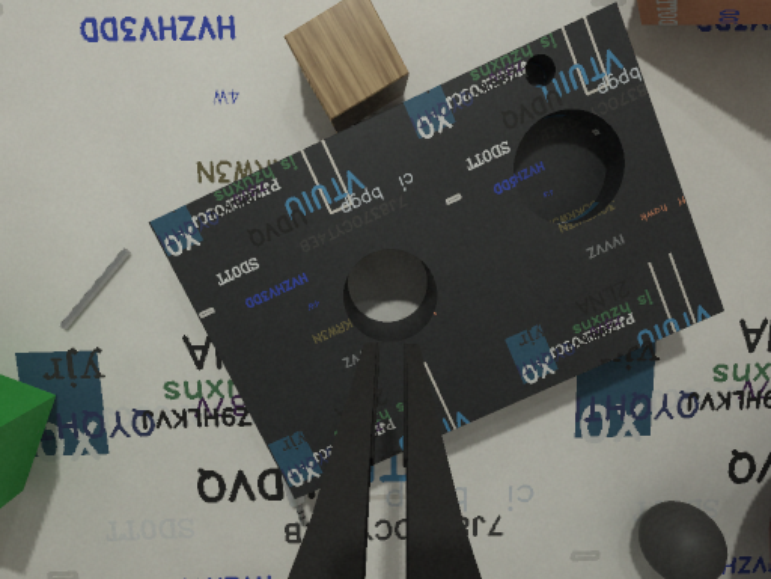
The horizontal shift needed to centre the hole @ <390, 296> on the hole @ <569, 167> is 3.6 in.
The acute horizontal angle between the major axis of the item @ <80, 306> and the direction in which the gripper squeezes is 49°.
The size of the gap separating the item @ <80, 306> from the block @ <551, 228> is 1.2 in.
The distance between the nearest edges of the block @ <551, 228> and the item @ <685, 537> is 3.8 in.
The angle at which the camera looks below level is 81°.
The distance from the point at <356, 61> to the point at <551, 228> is 4.2 in.
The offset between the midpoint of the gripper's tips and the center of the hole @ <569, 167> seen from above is 3.8 in.
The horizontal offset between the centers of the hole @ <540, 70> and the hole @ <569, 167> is 1.6 in.
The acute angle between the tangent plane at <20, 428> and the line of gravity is 0°.
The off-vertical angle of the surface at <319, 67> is 90°.
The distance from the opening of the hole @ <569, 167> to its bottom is 0.7 in.
